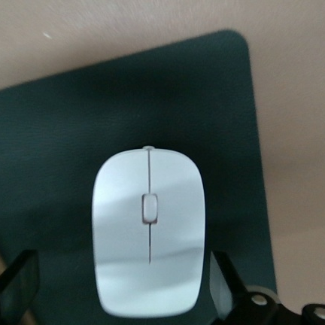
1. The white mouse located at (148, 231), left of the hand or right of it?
right
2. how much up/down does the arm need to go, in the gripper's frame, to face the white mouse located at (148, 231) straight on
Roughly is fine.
21 mm up
